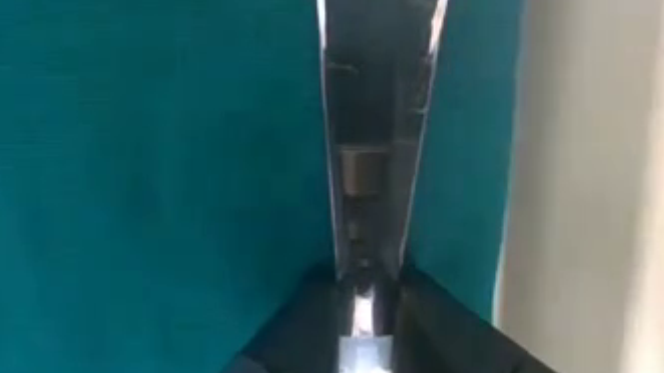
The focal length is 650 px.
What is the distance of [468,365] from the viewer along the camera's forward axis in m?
0.067

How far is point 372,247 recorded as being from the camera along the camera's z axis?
0.100 meters

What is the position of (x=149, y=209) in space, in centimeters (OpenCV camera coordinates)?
(-2.9, 0.4, 10.1)

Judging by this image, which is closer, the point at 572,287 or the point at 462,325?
the point at 462,325

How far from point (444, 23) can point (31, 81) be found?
0.061m

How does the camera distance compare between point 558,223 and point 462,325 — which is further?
point 558,223

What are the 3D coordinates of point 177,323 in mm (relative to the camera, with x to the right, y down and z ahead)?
(-26, 23, 108)

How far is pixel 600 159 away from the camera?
0.098 m

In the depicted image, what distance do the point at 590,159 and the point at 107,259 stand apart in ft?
0.253

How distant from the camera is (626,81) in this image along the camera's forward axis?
0.305ft

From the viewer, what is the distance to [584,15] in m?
0.092

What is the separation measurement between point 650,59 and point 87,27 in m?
0.079

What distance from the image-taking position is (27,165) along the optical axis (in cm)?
9.7

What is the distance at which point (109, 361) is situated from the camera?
0.357 ft

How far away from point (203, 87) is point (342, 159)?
0.023 metres

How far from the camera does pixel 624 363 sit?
0.107m

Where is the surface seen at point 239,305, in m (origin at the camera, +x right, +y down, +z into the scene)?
(-0.016, 0.020, 0.107)

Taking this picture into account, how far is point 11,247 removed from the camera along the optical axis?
0.101m

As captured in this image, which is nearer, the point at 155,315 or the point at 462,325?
the point at 462,325
